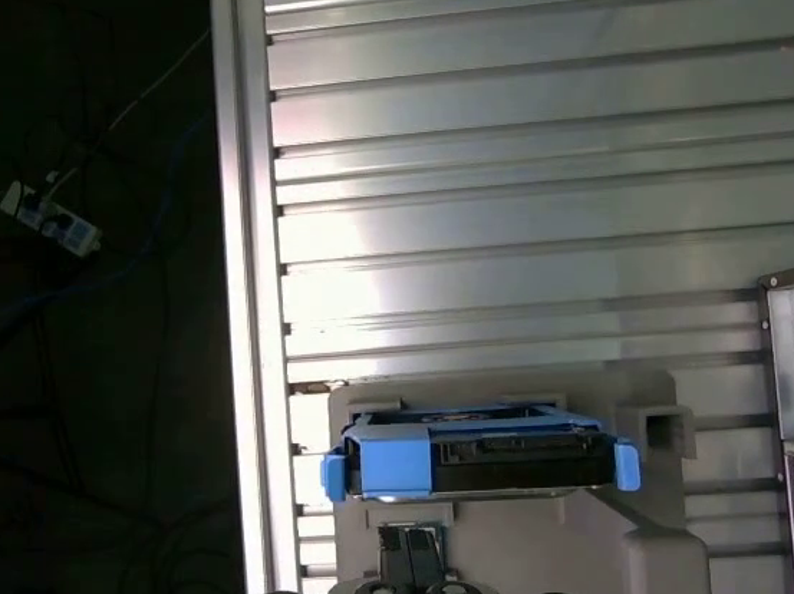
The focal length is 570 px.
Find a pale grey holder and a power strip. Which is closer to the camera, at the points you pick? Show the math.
Pale grey holder: pixel (654, 558), depth ≈ 21.5 cm
Power strip: pixel (50, 223), depth ≈ 124.1 cm
Compare the depths: 21.5 < 124.1
Closer: pale grey holder
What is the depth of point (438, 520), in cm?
34.7
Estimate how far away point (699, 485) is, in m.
0.353
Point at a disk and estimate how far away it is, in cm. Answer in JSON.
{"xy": [483, 465], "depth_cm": 21.2}
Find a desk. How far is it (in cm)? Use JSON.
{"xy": [511, 200], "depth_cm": 37.0}
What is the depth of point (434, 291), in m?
0.372
